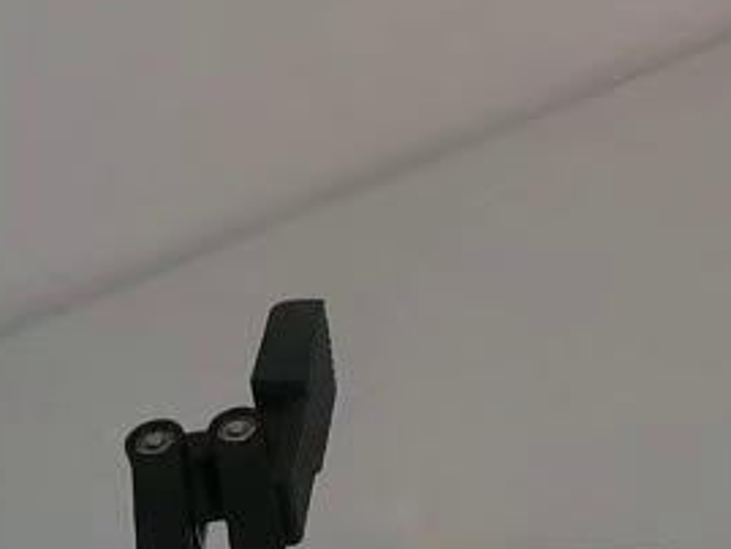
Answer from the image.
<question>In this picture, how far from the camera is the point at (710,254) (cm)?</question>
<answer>about 38.2 cm</answer>
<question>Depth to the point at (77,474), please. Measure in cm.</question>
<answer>about 39.9 cm</answer>
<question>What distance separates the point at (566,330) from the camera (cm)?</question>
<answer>about 37.1 cm</answer>
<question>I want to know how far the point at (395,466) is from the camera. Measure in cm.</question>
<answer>about 34.4 cm</answer>
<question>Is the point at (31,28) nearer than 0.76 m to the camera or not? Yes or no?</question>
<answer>yes</answer>
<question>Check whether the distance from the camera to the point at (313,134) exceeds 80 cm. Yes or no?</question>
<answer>no</answer>
